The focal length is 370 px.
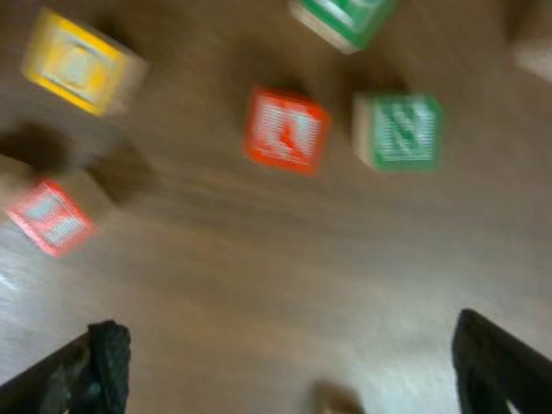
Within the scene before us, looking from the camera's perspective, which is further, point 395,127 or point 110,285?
point 110,285

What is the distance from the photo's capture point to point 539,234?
0.214 m

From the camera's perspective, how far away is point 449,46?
7.23 inches

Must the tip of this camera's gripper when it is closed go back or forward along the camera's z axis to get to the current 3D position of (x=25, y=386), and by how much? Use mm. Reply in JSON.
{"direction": "back", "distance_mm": 33}

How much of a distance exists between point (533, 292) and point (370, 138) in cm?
15.3

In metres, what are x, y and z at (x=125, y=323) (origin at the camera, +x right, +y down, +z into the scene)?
(-0.094, 0.073, 0.233)

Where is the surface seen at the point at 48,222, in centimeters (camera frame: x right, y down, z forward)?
(-11.0, 0.8, 18.1)

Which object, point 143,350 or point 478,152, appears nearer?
point 478,152

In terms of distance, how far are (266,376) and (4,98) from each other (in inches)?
8.72

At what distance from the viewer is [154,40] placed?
183mm

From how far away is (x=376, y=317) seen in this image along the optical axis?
0.231m

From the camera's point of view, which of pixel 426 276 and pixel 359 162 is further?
pixel 426 276

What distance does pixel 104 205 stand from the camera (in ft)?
0.655

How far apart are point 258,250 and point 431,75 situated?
0.432 ft

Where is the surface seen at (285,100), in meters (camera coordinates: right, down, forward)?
(0.004, -0.046, 0.163)

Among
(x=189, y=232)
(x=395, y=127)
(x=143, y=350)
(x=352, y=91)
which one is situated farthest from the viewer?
(x=143, y=350)

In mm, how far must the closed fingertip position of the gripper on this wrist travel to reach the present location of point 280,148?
95

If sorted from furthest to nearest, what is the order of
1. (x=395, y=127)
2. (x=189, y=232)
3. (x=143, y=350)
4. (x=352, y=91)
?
(x=143, y=350) > (x=189, y=232) > (x=352, y=91) > (x=395, y=127)

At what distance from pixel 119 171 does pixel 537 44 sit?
21.6 cm

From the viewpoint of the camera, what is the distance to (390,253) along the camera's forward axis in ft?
0.716

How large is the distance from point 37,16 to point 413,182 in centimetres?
20.8

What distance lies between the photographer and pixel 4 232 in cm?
21.5

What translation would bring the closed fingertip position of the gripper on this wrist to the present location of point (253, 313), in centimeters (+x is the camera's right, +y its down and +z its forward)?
(-1.4, 3.2, 13.6)

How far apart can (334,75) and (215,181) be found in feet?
0.273

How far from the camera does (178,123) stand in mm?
195

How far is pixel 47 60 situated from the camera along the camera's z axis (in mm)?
158

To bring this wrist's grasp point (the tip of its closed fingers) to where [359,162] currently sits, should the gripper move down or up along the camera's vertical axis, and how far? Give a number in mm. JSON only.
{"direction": "up", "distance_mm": 58}
